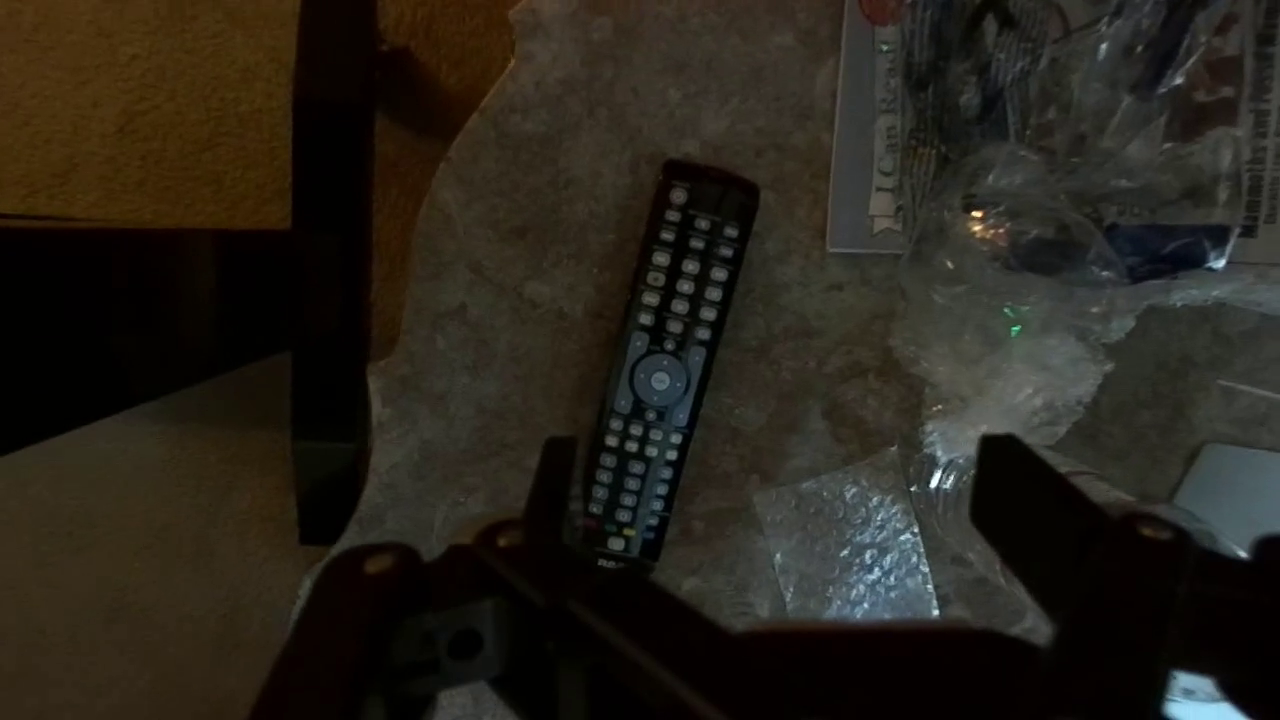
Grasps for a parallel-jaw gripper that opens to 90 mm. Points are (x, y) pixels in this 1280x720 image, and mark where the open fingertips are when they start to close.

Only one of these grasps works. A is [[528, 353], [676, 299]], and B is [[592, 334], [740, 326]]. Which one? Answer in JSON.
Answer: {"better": "B", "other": "finger_hits_object"}

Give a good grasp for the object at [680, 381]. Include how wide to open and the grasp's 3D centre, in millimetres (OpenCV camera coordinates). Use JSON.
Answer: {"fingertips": [[591, 345], [723, 378]], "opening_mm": 70, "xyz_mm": [7, -1, 373]}

